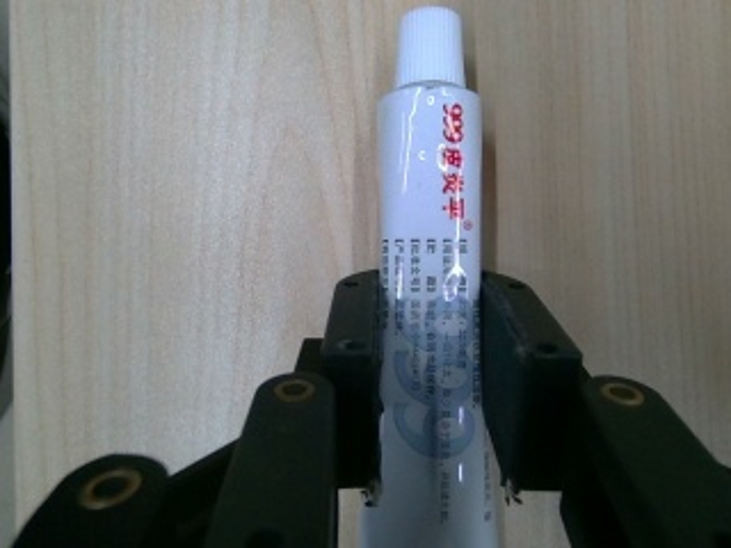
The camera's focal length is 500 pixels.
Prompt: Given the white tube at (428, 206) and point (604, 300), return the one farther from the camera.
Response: Point (604, 300), by depth.

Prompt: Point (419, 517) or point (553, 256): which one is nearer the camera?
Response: Point (419, 517) is in front.

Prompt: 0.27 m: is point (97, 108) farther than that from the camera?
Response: No

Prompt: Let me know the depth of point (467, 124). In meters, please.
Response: Point (467, 124) sits about 0.081 m away.

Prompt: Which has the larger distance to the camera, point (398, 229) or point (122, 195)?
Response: I'd go with point (122, 195).

